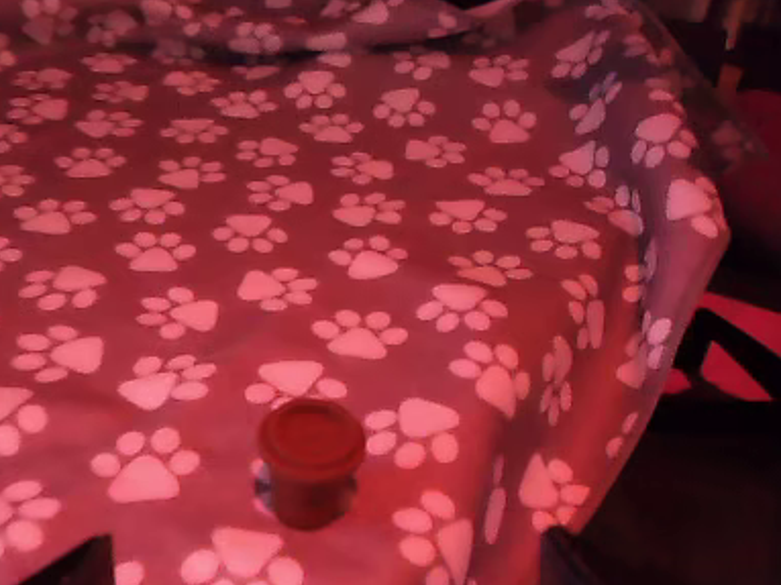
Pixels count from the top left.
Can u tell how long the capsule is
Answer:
My estimate is 37 millimetres.
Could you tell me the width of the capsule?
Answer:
I'd put it at 25 millimetres.
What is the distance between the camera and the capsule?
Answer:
Maybe 249 millimetres.
